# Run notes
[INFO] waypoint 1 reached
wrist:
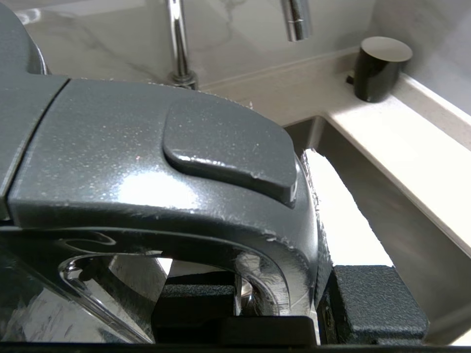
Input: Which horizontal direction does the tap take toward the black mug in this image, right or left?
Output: right
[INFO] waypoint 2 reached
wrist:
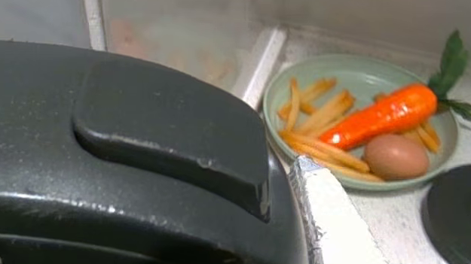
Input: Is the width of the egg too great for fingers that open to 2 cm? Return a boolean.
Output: true
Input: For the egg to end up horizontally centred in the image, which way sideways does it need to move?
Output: left
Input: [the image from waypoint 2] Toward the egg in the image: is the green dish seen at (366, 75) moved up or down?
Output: down
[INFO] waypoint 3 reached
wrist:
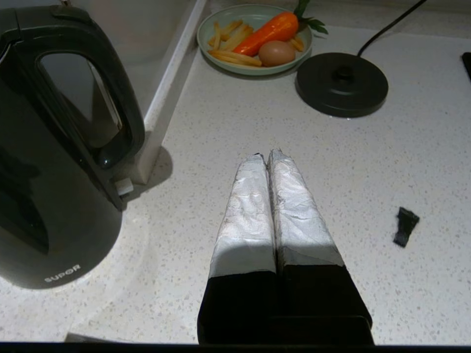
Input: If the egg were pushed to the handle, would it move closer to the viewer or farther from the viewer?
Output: closer
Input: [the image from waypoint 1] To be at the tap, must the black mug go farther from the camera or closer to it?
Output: closer
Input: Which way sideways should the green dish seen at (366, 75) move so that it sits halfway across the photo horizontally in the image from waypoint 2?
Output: left
